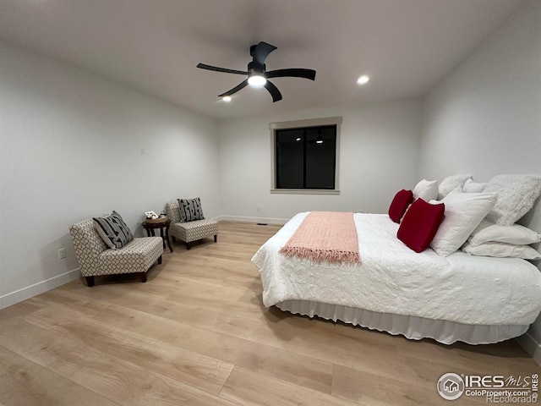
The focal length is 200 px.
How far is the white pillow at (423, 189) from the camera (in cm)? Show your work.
Endpoints: (412, 191), (438, 190)
Real size: about 32.4 cm
Size in pixels = sqrt((438 - 412)^2 + (191 - 190)^2) = 26 px
Depth = focal length * real size / size in pixels = 200 * 32.4 / 26 = 249.2 cm
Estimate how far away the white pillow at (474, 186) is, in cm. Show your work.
Endpoints: (463, 184), (484, 190)
Real size: about 20.5 cm
Size in pixels = sqrt((484 - 463)^2 + (190 - 184)^2) = 22 px
Depth = focal length * real size / size in pixels = 200 * 20.5 / 22 = 186.4 cm
